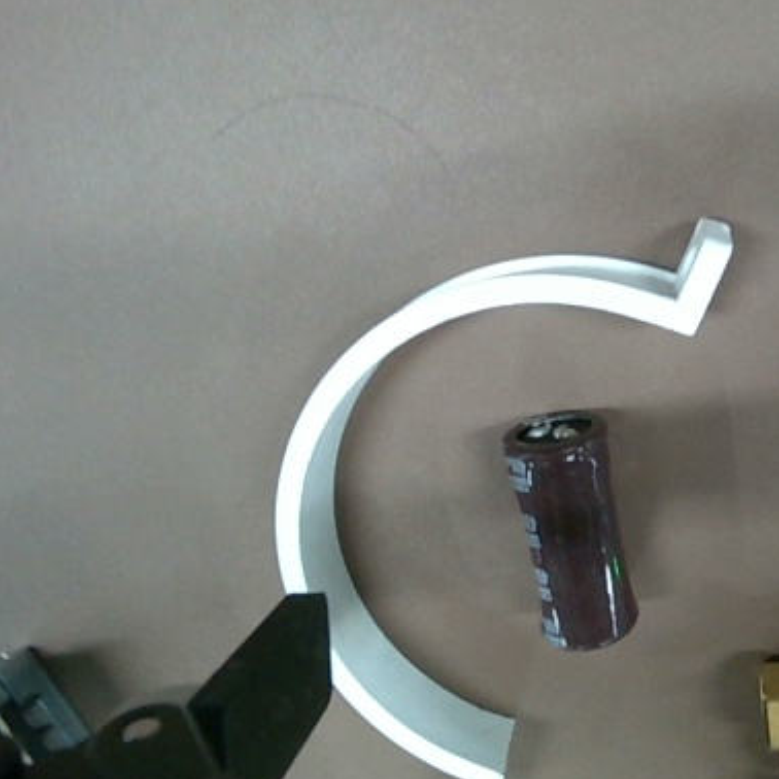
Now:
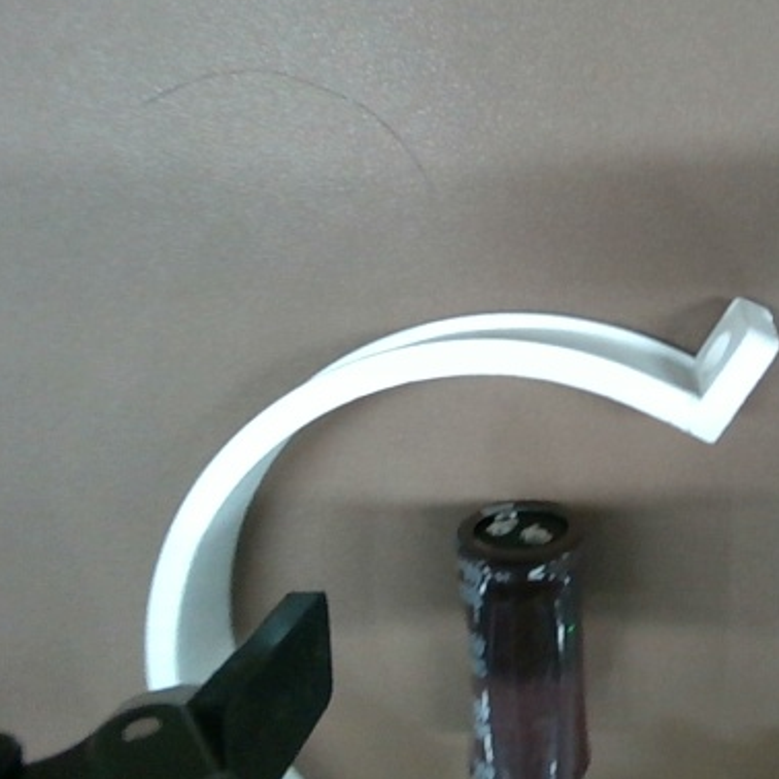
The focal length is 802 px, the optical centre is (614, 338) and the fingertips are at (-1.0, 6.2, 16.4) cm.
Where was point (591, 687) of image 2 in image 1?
[632, 556]
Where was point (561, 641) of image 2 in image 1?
[596, 513]
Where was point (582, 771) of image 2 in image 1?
[633, 619]
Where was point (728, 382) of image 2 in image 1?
[695, 283]
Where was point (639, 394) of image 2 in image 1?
[627, 304]
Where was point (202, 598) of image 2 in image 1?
[316, 519]
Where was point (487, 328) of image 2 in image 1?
[504, 272]
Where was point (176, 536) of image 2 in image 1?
[286, 473]
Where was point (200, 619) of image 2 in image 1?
[317, 536]
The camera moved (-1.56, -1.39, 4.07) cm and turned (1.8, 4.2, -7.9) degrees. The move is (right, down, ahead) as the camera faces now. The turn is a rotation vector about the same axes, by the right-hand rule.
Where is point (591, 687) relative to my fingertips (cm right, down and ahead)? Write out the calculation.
Match in image 1: (632, 556)
Lens distortion: small
With the camera's turn undone = (632, 556) rotated by (-1.8, -4.2, 7.9) degrees = (541, 580)
Disparity in y = 580 - 687 = -107 px
Pixels from centre = 580 - 338 = 242 px
Depth = (focal length * move down - pixels from centre * move ahead) / disparity = (802 * (-1.39) - 242 * 4.07) / (-107) = (-1114.78 - 984.94) / (-107) = -2099.72 / (-107) = 19.6 cm
Right of the camera = (x - centre x) * depth / focal length = (591 - 614) * 19.6 / 802 = -0.6 cm
Down from the camera = (y - centre y) * depth / focal length = (687 - 338) * 19.6 / 802 = 8.5 cm
Offset = (right, down, depth) - fingertips = (-0.6, 8.5, 19.6) - (-1.0, 6.2, 16.4) = (0.4, 2.3, 3.2) cm
Is that point where the fingertips would close? no
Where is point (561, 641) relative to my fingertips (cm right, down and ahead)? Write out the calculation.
Match in image 1: (596, 513)
Lens distortion: small
With the camera's turn undone = (596, 513) rotated by (-1.8, -4.2, 7.9) degrees = (511, 532)
Disparity in y = 532 - 641 = -109 px
Pixels from centre = 532 - 338 = 194 px
Depth = (focal length * move down - pixels from centre * move ahead) / disparity = (802 * (-1.39) - 194 * 4.07) / (-109) = (-1114.78 - 789.58) / (-109) = -1904.36 / (-109) = 17.5 cm
Right of the camera = (x - centre x) * depth / focal length = (561 - 614) * 17.5 / 802 = -1.2 cm
Down from the camera = (y - centre y) * depth / focal length = (641 - 338) * 17.5 / 802 = 6.6 cm
Offset = (right, down, depth) - fingertips = (-1.2, 6.6, 17.5) - (-1.0, 6.2, 16.4) = (-0.2, 0.4, 1.1) cm
Is that point where the fingertips would close? maybe
